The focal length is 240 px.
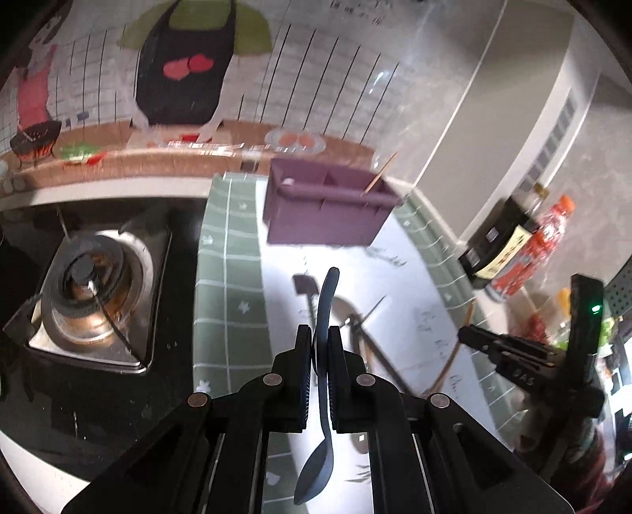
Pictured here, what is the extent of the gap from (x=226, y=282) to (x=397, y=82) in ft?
1.493

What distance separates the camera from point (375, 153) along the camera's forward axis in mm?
469

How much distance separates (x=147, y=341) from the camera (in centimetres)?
19.5

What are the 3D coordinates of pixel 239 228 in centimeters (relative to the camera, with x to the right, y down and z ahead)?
(-11.6, -5.8, 34.6)

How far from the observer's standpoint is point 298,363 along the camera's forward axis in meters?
0.087

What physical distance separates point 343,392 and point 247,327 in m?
0.200

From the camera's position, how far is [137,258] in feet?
0.814

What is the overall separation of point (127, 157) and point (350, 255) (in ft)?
1.495

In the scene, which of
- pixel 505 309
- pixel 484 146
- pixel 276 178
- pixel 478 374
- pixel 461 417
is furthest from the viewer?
pixel 505 309

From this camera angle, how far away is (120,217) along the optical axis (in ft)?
0.917

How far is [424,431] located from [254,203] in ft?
1.316

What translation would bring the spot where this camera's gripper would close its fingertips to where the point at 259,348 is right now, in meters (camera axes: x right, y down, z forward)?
(-0.061, 0.051, 0.114)

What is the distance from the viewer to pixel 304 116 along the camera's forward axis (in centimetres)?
37.8

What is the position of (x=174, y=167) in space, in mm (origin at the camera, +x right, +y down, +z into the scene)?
(-268, -188, 372)

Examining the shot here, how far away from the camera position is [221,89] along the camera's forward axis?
0.983 ft

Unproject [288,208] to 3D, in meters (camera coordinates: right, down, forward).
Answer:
(-0.037, -0.075, 0.301)

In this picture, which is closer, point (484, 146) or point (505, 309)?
point (484, 146)

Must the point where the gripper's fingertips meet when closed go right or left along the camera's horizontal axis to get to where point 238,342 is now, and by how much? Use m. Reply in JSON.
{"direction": "left", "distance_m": 0.082}

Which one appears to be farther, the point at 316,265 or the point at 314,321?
the point at 316,265

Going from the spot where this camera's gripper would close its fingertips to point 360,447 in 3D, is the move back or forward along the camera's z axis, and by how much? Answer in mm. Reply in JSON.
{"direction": "forward", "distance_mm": 69}

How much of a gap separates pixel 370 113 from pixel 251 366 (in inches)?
18.17

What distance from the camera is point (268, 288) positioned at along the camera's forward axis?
0.978 ft

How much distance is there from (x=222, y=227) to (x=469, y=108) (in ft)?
1.791

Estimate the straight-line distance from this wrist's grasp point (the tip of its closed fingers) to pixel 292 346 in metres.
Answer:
0.142

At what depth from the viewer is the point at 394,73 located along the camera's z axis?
1.074 ft

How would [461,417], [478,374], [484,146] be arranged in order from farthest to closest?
1. [484,146]
2. [478,374]
3. [461,417]
